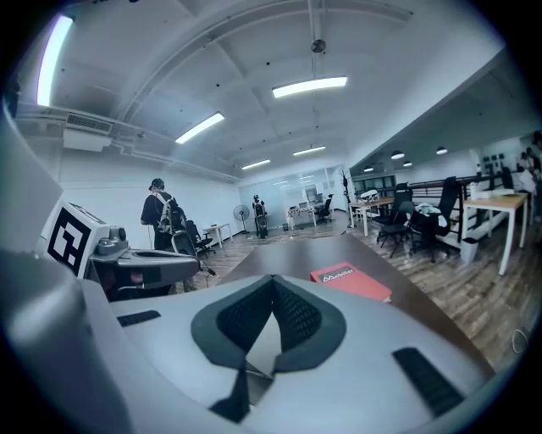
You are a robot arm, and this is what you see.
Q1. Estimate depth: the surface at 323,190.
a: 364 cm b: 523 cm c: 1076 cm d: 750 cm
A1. b: 523 cm

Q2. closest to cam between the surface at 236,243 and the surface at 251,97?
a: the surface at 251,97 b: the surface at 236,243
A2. a: the surface at 251,97

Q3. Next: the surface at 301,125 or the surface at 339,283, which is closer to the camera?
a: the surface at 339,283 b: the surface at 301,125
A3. a: the surface at 339,283

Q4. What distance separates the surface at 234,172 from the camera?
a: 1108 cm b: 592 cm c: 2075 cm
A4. b: 592 cm

